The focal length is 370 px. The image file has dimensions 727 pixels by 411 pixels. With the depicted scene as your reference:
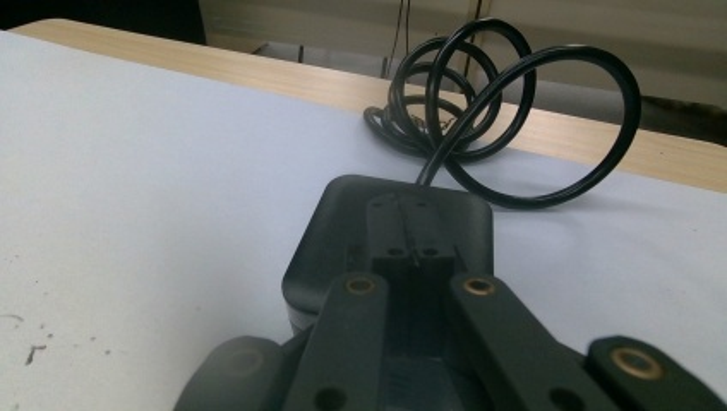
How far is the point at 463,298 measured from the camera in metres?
0.068

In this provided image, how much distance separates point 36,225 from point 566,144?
0.353 m

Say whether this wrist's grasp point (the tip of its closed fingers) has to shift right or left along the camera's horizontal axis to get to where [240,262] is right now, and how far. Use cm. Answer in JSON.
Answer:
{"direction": "left", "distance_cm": 6.8}

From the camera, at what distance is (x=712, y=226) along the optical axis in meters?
0.204

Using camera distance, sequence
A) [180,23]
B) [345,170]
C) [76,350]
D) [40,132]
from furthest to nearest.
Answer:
[180,23] → [40,132] → [345,170] → [76,350]

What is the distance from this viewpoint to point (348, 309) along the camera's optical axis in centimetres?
6.5

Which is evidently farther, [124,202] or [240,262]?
[124,202]

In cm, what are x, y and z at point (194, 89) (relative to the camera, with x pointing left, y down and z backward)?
(14.0, -9.6, -30.9)

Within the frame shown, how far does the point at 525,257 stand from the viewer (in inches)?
7.41

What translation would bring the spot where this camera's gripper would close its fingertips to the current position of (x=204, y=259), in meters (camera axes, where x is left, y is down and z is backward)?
(0.087, 0.020, -0.071)

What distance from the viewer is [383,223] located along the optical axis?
0.095 metres

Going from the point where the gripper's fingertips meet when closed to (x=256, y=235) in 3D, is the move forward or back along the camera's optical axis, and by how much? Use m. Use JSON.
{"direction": "forward", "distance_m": 0.082}

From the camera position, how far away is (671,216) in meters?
0.210

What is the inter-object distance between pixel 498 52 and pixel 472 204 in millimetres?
1270

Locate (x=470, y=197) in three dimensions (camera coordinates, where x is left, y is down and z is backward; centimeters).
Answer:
(-3.4, -0.2, -11.8)

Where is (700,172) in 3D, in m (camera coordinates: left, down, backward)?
(-0.244, -0.024, -0.268)

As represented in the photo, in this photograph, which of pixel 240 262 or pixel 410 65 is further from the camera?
pixel 410 65

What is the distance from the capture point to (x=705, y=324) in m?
0.162

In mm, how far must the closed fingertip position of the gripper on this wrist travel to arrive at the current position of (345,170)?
127

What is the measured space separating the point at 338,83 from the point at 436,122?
0.184 meters

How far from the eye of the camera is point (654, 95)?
1.175 metres

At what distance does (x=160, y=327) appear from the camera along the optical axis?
157 millimetres

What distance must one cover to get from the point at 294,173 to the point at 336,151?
0.114 ft

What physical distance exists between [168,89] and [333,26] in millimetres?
1169

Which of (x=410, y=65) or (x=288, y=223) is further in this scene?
(x=410, y=65)

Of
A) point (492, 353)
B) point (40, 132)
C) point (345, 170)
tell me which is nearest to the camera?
point (492, 353)

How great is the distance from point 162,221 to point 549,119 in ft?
1.001
